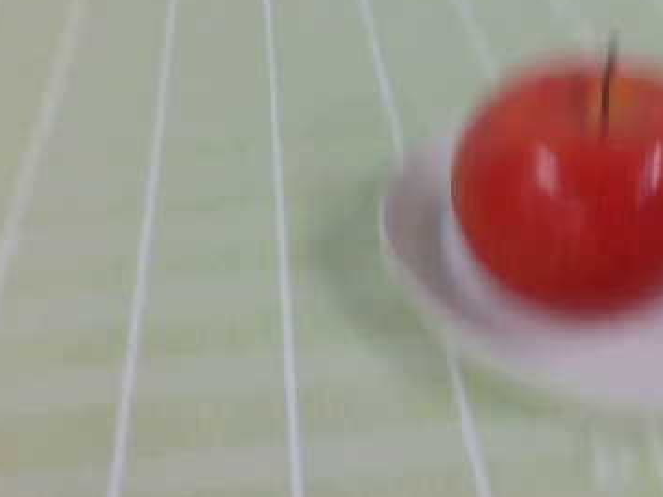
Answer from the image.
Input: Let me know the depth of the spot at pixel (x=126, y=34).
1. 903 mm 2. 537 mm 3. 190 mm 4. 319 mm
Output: 2
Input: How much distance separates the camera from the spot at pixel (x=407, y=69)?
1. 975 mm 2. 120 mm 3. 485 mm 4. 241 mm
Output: 3
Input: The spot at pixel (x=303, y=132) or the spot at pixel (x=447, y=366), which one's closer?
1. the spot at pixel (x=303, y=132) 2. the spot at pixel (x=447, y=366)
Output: 2
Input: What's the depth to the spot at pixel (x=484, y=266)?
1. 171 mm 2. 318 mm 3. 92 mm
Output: 2
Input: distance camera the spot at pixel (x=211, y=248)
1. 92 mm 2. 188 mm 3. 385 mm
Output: 3
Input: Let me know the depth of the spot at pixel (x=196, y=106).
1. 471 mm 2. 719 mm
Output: 1
